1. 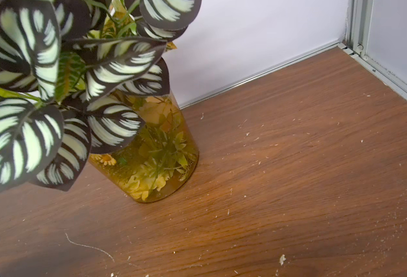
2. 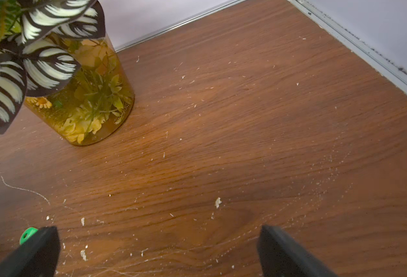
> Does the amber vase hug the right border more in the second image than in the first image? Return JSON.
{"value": "no"}
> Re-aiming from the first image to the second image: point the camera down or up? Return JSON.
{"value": "down"}
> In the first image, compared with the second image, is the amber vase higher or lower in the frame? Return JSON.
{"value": "lower"}
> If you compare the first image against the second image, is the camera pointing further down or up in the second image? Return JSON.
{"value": "down"}
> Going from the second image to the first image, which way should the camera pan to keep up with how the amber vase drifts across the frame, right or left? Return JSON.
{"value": "right"}
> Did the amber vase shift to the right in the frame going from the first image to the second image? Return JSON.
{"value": "no"}
